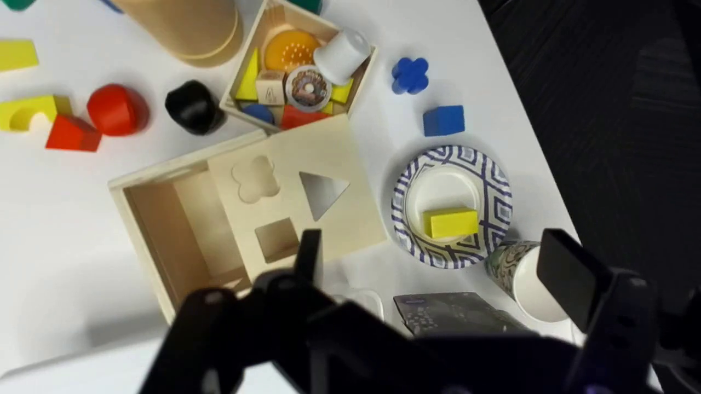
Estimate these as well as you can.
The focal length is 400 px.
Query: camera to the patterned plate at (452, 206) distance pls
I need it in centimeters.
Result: From the viewpoint of this photo, the patterned plate at (452, 206) is 51.2 centimeters away.
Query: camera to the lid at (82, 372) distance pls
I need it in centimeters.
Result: From the viewpoint of this photo, the lid at (82, 372) is 36.0 centimeters away.
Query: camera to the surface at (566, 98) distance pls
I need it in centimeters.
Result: From the viewpoint of this photo, the surface at (566, 98) is 132.6 centimeters away.
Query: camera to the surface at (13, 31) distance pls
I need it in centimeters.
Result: From the viewpoint of this photo, the surface at (13, 31) is 43.8 centimeters away.
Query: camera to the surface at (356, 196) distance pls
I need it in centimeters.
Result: From the viewpoint of this photo, the surface at (356, 196) is 37.3 centimeters away.
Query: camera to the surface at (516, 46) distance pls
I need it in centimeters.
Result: From the viewpoint of this photo, the surface at (516, 46) is 129.4 centimeters away.
